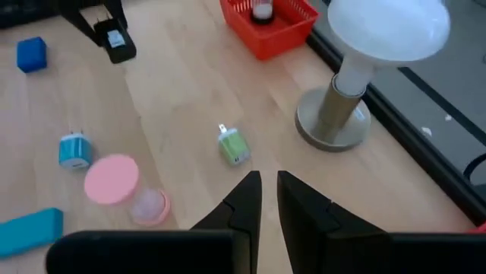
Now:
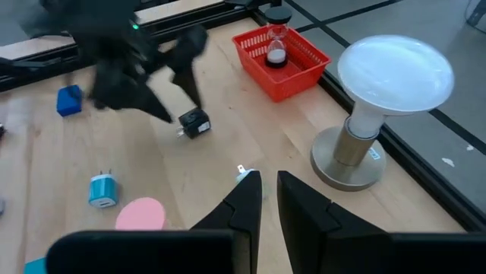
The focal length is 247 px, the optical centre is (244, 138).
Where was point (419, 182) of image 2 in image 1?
[402, 143]
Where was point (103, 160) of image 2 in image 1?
[74, 121]
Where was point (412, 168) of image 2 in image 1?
[396, 129]
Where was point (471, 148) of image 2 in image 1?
[449, 117]
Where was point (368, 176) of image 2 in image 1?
[352, 137]
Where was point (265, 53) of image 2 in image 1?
[251, 8]
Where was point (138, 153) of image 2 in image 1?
[113, 113]
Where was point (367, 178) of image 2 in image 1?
[352, 139]
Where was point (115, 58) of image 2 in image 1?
moved
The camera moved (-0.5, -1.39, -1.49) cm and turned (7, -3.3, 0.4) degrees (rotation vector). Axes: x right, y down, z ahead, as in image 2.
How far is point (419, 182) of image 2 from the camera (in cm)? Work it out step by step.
Match in image 1: (402, 143)
Lens distortion: small
Without the rotation = (402, 143) rotated by (-7, 3.3, -0.4) degrees = (425, 173)
Disparity in y = 173 - 182 = -9 px, too small to triangulate
Depth by eye: about 31.9 cm
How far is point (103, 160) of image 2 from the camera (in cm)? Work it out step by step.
Match in image 1: (74, 121)
Lens distortion: small
Without the rotation = (74, 121) rotated by (-7, 3.3, -0.4) degrees = (94, 152)
Disparity in x = 94 - 103 = -9 px, too small to triangulate
Depth by eye: about 37.2 cm
